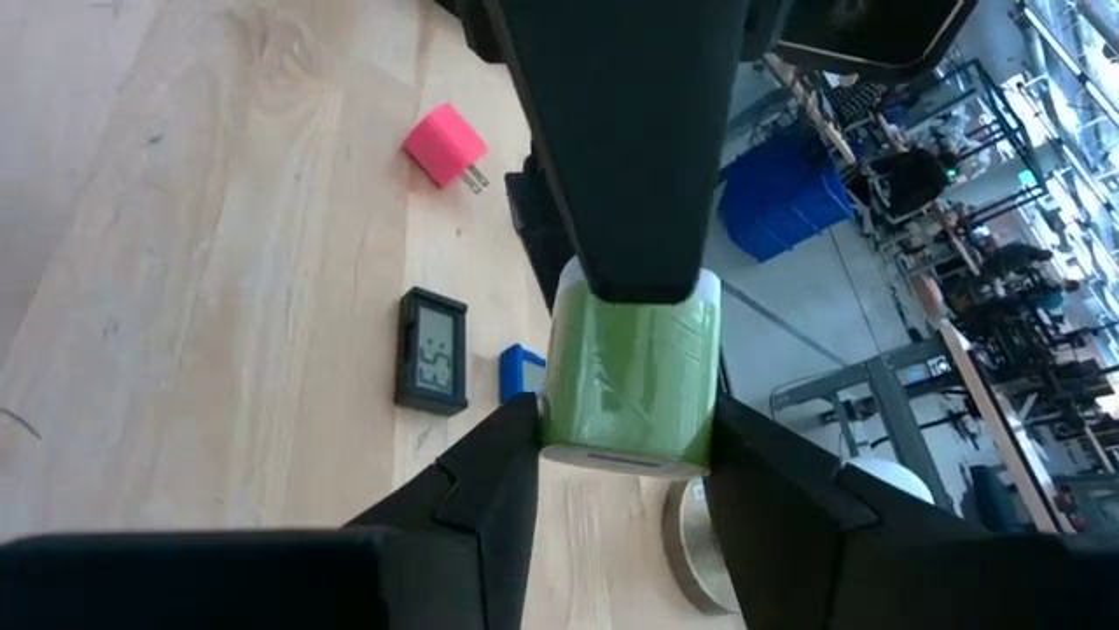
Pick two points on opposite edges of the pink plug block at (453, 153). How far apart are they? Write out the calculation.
True size ≈ 4.0 cm
Edge pixels: (428, 176), (476, 133)
Size in pixels = √((476 − 428)² + (176 − 133)²) = 64 px
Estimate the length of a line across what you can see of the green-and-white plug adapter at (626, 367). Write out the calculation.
True size ≈ 2.6 cm
Edge pixels: (548, 358), (717, 378)
Size in pixels = √((717 − 548)² + (378 − 358)²) = 170 px
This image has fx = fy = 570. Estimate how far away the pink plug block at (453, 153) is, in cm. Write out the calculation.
Depth = focal length × true size ÷ size in pixels = 570 × 4.0 ÷ 64 = 35.6 cm
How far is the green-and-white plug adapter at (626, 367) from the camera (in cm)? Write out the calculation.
Depth = focal length × true size ÷ size in pixels = 570 × 2.6 ÷ 170 = 8.7 cm
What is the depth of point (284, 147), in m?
0.29
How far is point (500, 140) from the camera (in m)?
0.43
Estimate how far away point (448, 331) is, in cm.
30.1
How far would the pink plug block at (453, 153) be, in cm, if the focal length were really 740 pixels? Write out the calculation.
Depth = focal length × true size ÷ size in pixels = 740 × 4.0 ÷ 64 = 46.2 cm
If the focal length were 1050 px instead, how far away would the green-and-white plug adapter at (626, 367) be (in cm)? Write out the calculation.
Depth = focal length × true size ÷ size in pixels = 1050 × 2.6 ÷ 170 = 16.1 cm
